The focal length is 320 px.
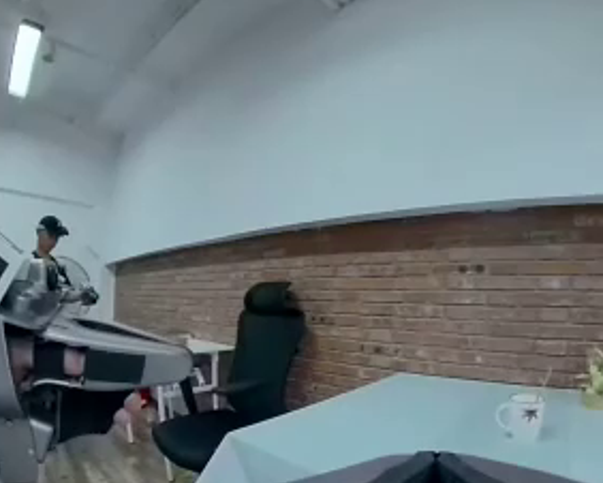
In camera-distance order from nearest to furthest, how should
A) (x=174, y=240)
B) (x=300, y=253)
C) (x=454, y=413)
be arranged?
(x=454, y=413), (x=300, y=253), (x=174, y=240)

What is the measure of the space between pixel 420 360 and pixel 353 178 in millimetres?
835

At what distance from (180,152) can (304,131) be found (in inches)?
60.25

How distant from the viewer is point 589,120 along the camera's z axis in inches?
30.14

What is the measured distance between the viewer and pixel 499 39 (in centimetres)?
107.0

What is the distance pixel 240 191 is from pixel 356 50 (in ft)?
3.323

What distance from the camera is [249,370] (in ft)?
5.491

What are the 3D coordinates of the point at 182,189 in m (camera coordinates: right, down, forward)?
(-0.920, -0.404, 2.687)

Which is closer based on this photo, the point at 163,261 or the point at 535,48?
the point at 535,48

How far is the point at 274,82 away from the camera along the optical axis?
207.6 cm

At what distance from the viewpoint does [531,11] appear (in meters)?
0.988

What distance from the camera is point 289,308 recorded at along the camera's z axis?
165.1cm

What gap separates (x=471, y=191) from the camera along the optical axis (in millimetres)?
1034

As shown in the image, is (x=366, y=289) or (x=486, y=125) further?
(x=366, y=289)

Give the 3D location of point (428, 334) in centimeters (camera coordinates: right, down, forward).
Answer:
(48.7, 37.1, 118.3)

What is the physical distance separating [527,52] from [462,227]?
75.5cm

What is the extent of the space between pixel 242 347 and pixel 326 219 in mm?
832

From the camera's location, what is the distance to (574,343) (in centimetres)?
76.9

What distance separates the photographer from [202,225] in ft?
7.680

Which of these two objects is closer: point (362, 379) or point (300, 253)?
point (362, 379)

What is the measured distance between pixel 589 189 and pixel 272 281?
5.347ft

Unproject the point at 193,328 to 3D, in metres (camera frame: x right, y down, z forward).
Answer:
(-0.836, 0.621, 2.546)

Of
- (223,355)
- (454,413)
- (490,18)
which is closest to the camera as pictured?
(454,413)
